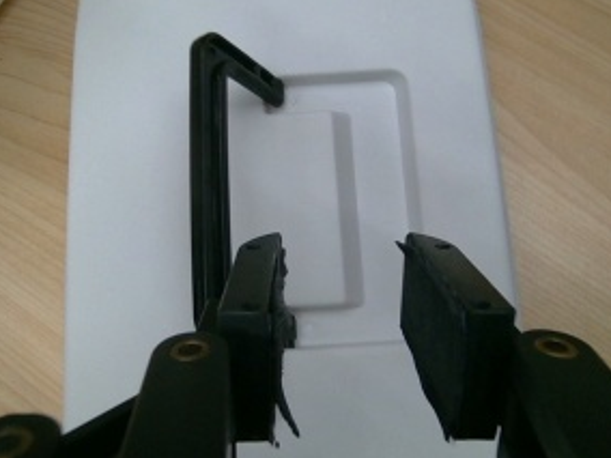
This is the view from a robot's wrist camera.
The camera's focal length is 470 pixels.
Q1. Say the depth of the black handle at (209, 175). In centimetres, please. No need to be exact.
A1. 15

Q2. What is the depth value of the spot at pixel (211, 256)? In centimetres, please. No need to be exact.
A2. 15

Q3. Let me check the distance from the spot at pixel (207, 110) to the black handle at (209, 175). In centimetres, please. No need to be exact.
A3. 2

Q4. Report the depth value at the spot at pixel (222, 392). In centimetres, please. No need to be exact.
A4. 6

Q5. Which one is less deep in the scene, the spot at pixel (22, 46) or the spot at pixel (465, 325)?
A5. spot at pixel (465, 325)

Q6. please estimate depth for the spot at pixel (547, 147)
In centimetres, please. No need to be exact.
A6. 21

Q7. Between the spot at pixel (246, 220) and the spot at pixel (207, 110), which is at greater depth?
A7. spot at pixel (246, 220)

